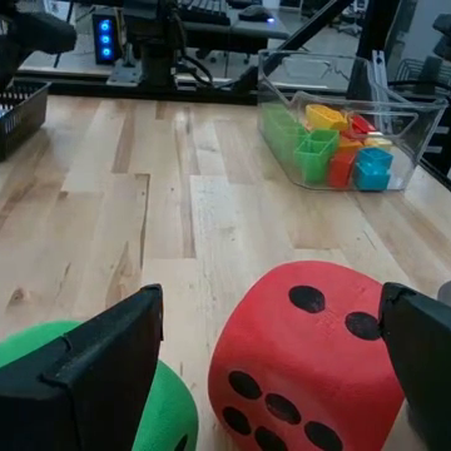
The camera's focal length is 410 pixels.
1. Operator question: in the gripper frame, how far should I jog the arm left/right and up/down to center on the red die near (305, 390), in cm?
Right by 1.6 centimeters / down by 5.6 centimeters.
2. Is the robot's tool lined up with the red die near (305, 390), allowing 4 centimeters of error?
No.
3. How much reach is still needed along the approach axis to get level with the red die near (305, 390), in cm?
2.9 centimeters.
